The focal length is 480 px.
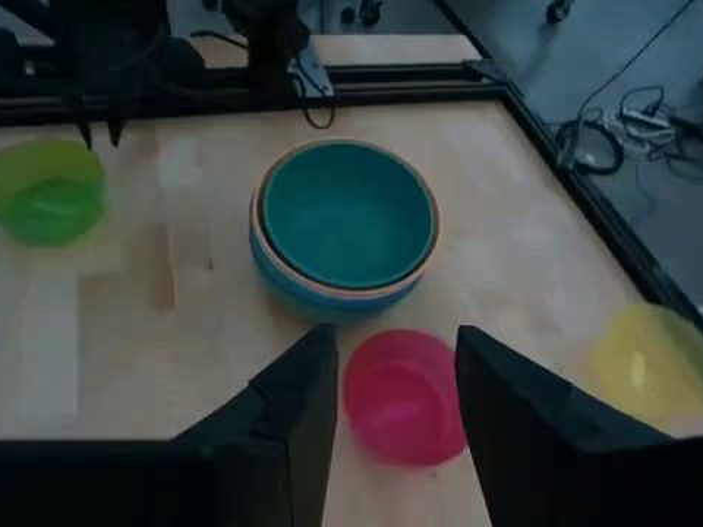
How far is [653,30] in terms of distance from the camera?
298.1cm

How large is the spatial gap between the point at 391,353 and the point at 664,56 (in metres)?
3.025

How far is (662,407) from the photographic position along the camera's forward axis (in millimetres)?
471

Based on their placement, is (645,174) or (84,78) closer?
(84,78)

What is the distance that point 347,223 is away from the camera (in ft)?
1.560

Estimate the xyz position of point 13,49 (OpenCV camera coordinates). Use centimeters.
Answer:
(-27.0, -17.2, 37.3)

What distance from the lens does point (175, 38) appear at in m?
0.441

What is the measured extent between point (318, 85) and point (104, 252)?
35.9cm

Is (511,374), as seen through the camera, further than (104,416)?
No

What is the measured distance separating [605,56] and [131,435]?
308.8 cm

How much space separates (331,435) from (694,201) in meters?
2.294

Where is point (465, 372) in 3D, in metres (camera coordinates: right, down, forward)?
(0.023, 0.022, 0.095)

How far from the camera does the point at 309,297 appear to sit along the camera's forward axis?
39.1 cm

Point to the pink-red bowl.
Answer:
(404, 393)

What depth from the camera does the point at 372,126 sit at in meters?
0.667

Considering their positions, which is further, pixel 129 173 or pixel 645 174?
pixel 645 174

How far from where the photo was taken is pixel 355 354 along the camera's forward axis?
0.430m

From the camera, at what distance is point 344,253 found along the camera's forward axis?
1.486ft
